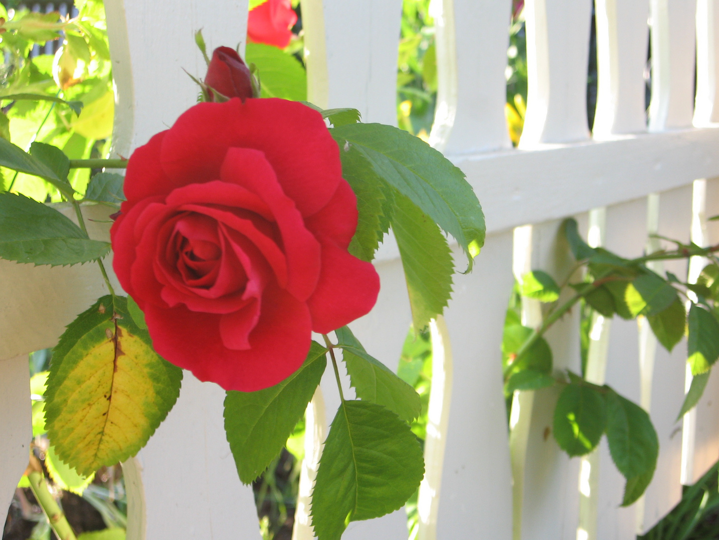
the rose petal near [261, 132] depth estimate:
0.250 m
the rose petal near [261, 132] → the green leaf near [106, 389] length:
0.118 m
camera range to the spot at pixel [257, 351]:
0.248 m
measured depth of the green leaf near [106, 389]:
0.306 m
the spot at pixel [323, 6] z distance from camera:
0.447 m
